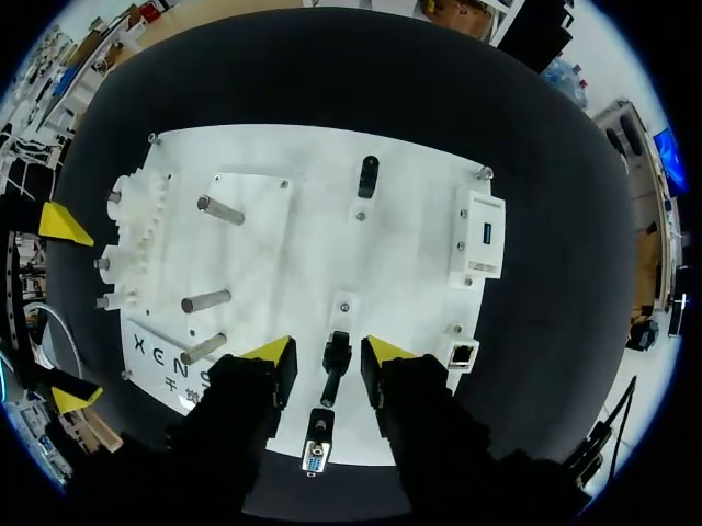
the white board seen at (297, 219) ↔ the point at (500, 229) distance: 0.125 m
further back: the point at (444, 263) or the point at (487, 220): the point at (444, 263)
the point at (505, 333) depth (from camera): 0.136 m
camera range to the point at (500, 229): 0.114 m
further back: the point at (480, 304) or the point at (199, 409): the point at (480, 304)
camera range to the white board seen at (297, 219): 0.140 m
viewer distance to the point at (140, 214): 0.127 m
